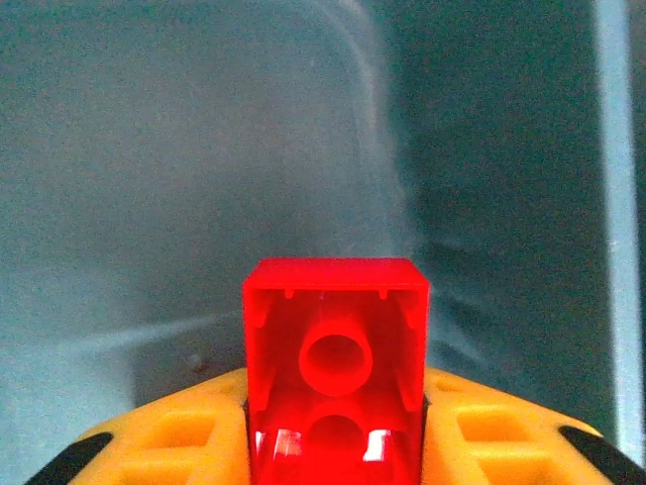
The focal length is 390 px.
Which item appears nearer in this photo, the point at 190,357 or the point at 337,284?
the point at 337,284

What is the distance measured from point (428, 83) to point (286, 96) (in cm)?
3.9

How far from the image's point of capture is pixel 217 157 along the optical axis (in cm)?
10.8

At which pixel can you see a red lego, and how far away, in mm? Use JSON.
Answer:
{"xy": [335, 349], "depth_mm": 75}

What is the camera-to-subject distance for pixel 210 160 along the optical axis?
10.7 cm

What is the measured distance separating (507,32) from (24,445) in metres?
0.154

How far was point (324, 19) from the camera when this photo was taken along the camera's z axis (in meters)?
0.108

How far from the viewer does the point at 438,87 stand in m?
0.098

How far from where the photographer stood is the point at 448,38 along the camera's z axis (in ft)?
0.296

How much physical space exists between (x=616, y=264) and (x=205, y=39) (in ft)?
0.349

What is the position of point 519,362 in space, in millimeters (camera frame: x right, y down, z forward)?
(45, 28, 90)

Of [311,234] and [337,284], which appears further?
[311,234]

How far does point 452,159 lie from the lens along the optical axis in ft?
0.323

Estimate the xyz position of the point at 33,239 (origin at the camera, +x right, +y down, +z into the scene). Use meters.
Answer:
(-0.075, -0.001, 0.100)

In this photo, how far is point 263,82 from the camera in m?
0.108

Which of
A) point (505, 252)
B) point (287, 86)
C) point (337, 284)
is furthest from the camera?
point (287, 86)

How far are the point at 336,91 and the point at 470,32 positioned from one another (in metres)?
0.040

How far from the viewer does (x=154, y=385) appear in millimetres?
111
